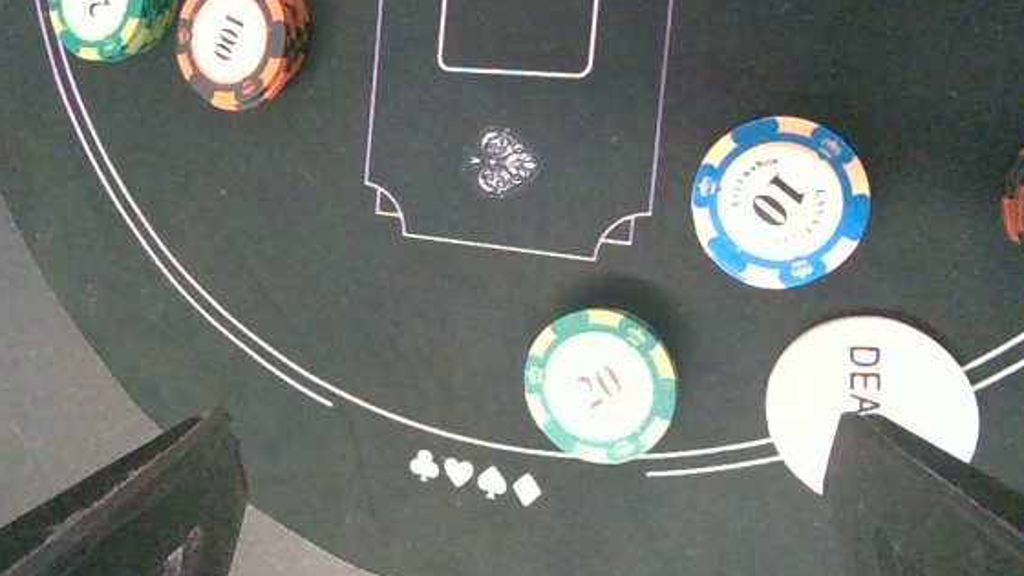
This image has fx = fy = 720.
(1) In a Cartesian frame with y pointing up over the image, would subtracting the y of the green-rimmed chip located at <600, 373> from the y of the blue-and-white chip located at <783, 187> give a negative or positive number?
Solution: positive
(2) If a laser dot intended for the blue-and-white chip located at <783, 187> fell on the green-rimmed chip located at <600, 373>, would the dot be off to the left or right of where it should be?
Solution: left
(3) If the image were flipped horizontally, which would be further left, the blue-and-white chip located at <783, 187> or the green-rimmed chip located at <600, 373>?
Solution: the blue-and-white chip
